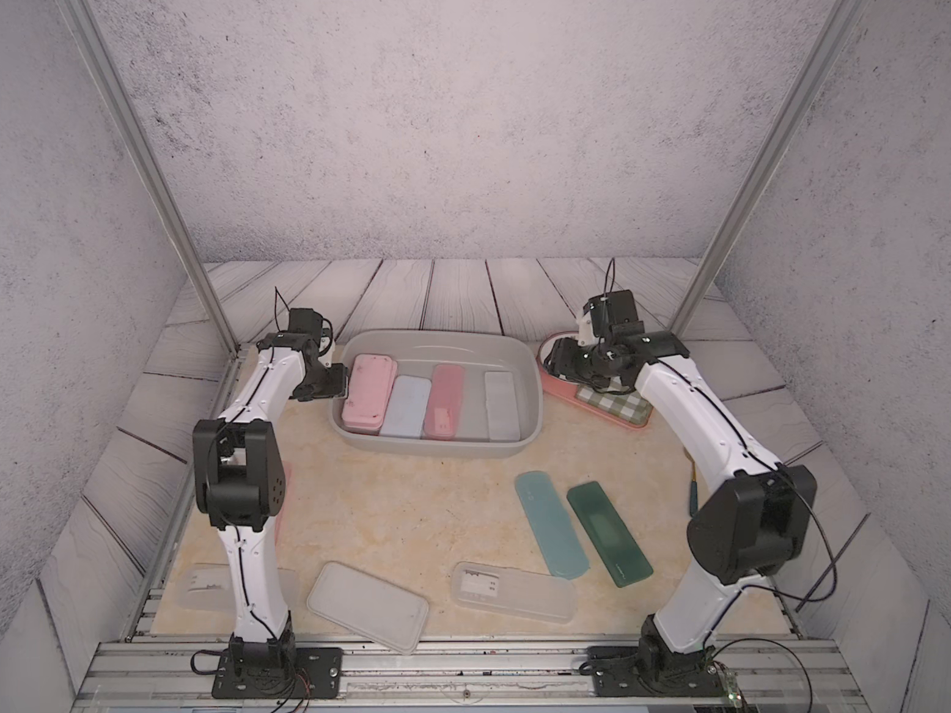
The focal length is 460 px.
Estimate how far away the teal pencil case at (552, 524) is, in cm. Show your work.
Edges: (532, 470), (573, 578)
Actual span ≈ 21.9 cm
Span in pixels = √((573 - 532)² + (578 - 470)²) = 116 px
Distance from the camera = focal length × actual span / span in pixels = 460 × 21.9 / 116 = 86.8 cm
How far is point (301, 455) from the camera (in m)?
1.032
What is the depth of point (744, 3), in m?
0.725
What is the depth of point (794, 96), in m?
0.805
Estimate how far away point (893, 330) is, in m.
0.668
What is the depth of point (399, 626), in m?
0.769
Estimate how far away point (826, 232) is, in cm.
77.9
